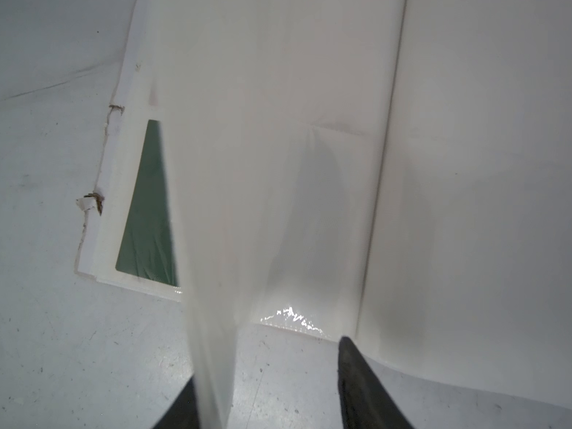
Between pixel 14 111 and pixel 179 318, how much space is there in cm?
21.6

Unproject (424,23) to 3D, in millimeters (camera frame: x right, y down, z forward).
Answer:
(90, -116, 160)

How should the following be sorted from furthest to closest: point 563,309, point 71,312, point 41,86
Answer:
1. point 41,86
2. point 71,312
3. point 563,309

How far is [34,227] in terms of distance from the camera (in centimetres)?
18.7

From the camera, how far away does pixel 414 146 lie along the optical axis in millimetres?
154

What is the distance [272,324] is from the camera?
159 mm

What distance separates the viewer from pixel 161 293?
170 mm

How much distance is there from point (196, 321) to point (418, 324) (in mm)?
141

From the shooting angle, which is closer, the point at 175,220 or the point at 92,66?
the point at 175,220

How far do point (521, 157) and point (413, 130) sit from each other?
6.3cm

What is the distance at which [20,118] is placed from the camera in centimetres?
19.9

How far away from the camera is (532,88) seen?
0.149 metres

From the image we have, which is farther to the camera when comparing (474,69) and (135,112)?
(135,112)

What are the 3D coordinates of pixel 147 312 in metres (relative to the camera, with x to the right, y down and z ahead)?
(-0.098, 0.065, 0.171)

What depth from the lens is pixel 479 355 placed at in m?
0.141

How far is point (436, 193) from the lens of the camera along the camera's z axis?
0.150m

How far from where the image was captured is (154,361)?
0.168 metres

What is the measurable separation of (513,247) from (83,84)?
1.057 feet

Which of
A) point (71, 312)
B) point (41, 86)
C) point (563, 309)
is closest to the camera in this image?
point (563, 309)

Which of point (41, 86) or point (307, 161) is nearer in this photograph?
point (307, 161)

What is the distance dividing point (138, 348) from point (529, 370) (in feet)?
0.794

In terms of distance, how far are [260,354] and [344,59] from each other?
18.8 centimetres

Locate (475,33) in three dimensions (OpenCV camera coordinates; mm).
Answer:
(120, -107, 156)
